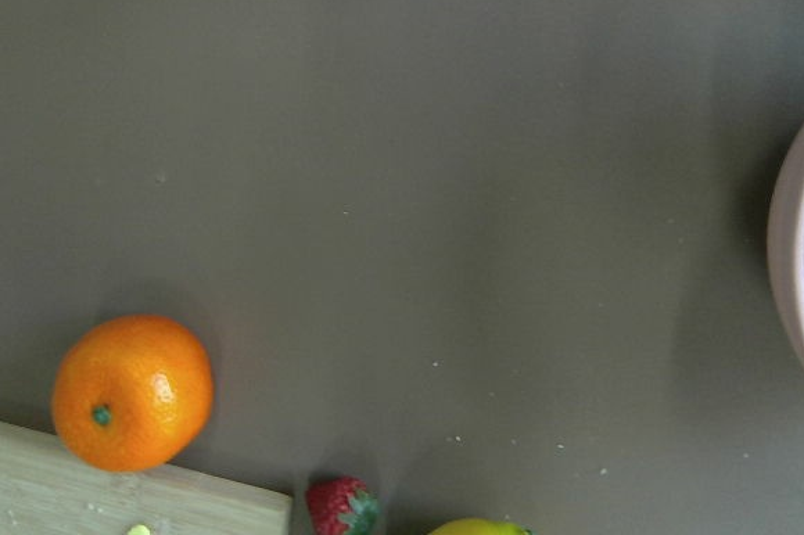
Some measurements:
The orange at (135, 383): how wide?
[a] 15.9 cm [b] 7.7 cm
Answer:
[b]
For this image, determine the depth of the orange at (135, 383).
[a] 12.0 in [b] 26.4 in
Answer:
[a]
